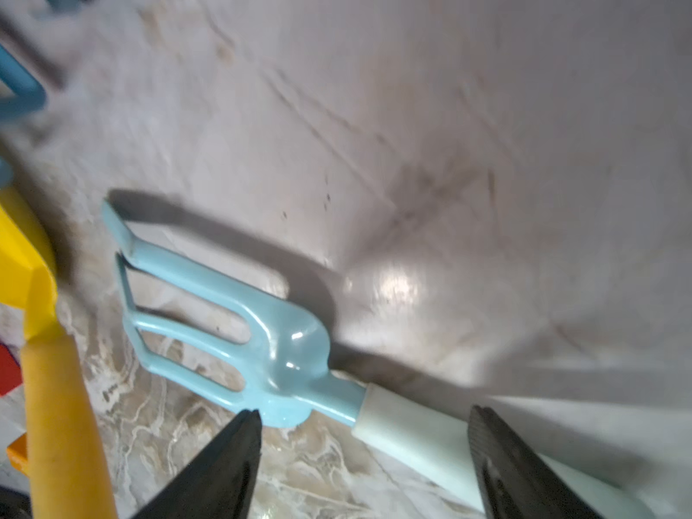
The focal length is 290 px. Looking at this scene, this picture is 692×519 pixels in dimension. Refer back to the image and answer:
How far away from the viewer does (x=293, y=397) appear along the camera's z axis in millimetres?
118

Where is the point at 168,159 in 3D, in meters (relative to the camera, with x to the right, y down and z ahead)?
(-0.059, -0.031, 0.101)

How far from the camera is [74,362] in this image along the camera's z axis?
0.145m

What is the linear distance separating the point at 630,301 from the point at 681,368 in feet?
0.085

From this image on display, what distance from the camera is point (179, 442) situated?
7.33 inches

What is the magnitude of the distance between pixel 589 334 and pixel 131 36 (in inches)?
6.08

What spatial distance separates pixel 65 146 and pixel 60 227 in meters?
0.038

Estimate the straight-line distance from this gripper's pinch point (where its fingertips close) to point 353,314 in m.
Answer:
0.034

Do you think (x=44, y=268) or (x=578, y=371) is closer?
(x=578, y=371)

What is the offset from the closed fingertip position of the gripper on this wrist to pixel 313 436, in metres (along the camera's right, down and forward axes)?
(-0.023, 0.029, 0.047)

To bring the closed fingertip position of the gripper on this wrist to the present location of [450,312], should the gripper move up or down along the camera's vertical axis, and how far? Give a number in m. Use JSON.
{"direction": "up", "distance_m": 0.034}

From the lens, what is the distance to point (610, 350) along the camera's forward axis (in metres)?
0.079

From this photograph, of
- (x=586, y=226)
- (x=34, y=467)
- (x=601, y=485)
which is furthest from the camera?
(x=34, y=467)

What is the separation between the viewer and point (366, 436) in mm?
111

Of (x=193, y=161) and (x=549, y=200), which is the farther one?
(x=193, y=161)

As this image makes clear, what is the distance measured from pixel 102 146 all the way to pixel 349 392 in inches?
4.76

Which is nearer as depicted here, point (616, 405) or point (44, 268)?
point (616, 405)

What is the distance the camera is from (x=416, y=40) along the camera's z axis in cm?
6.5

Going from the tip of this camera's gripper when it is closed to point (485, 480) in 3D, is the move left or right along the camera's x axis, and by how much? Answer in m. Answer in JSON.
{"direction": "right", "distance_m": 0.034}

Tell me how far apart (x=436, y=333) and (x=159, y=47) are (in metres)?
0.115

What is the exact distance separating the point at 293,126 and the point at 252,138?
1.4 cm

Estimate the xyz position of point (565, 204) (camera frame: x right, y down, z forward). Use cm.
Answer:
(5.5, -1.3, 6.9)

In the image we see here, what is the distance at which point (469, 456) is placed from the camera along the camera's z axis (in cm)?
10.2

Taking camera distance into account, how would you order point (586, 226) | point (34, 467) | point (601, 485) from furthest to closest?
point (34, 467), point (601, 485), point (586, 226)

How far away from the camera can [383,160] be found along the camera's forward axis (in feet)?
0.258

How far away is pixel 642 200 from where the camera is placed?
0.063 meters

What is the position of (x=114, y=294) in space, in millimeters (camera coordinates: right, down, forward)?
(-107, 15, 143)
